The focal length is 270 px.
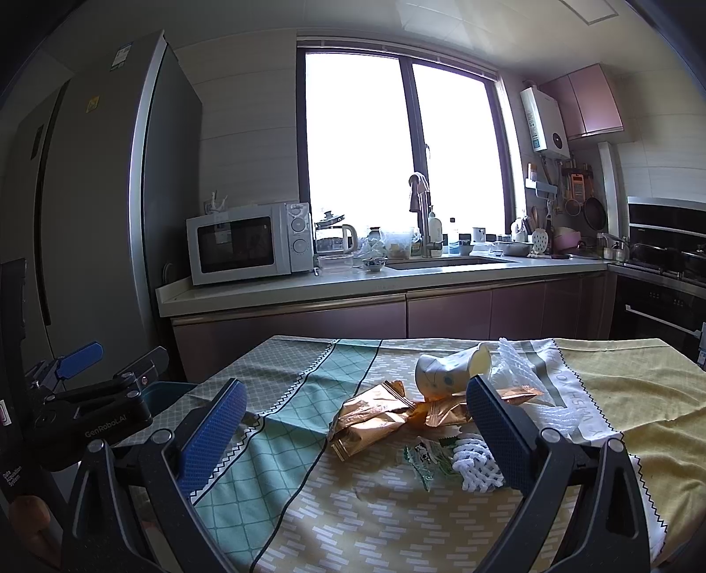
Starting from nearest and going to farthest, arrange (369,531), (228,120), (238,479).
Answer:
(369,531) < (238,479) < (228,120)

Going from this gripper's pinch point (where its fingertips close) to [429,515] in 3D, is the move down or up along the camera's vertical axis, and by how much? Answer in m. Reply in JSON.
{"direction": "down", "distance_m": 0.133}

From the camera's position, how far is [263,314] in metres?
0.720

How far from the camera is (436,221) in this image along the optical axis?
4.321ft

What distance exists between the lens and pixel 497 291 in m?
0.882

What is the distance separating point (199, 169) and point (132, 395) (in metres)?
1.339

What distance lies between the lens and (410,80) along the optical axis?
1.245 m

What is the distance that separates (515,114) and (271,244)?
189.3cm

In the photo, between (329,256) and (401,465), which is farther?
(329,256)

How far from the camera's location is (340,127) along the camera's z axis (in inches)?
49.95

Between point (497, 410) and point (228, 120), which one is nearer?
point (497, 410)

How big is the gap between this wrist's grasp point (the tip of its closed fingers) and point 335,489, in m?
0.147

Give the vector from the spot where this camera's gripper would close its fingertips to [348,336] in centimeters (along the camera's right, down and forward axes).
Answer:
(-1.9, 5.4, 66.1)

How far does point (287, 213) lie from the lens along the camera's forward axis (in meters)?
0.866

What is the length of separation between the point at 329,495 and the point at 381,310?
0.629 m

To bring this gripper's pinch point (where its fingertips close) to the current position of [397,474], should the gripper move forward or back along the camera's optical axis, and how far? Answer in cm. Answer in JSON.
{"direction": "forward", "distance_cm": 8.3}

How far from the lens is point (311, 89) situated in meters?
1.173

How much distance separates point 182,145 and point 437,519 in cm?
130.3

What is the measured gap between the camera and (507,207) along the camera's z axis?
1.608 metres

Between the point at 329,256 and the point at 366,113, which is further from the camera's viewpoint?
the point at 366,113

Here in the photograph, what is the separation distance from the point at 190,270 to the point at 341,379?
2.808 ft

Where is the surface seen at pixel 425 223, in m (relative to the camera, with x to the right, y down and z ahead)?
(0.352, -0.409, 1.287)

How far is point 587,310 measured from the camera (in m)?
1.087

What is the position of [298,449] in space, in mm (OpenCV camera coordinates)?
(-60, 153, 254)

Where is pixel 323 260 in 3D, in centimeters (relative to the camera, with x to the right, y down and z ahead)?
(-12.0, -17.2, 102.4)

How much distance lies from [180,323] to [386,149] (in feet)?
4.413

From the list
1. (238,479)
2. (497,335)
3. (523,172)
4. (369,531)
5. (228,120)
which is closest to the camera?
(369,531)
